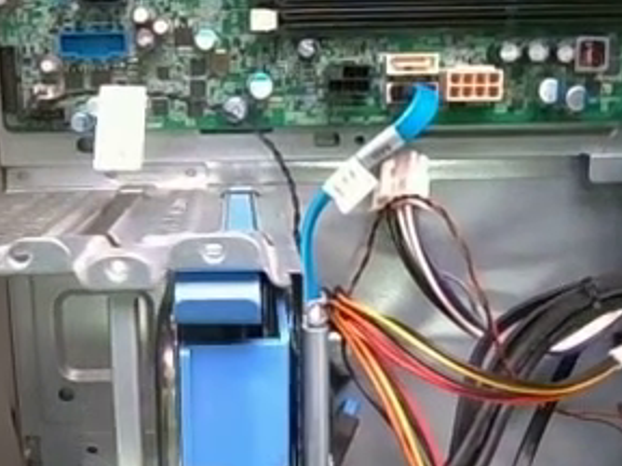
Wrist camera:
Which has more distance from the camera: the spot at pixel (450, 42) or the disk at (232, 400)?
The spot at pixel (450, 42).
Would you say the spot at pixel (471, 225) lies more than 20 cm from where the camera is? (yes/no)
Yes.
The spot at pixel (538, 190) to the disk at (232, 400), how far (cm)? A rough figure will do.
19 cm.
Straight-line distance, the spot at pixel (575, 35) to the spot at pixel (253, 11) (cm)? A rough figure will do.
11 cm.
